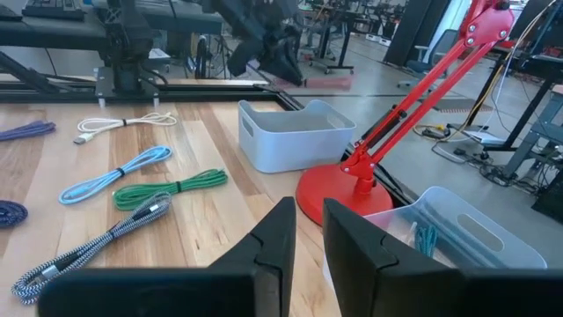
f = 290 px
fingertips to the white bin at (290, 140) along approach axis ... 13.4in
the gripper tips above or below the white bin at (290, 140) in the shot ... below
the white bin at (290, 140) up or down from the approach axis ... down
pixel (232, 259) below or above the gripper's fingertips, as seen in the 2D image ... below
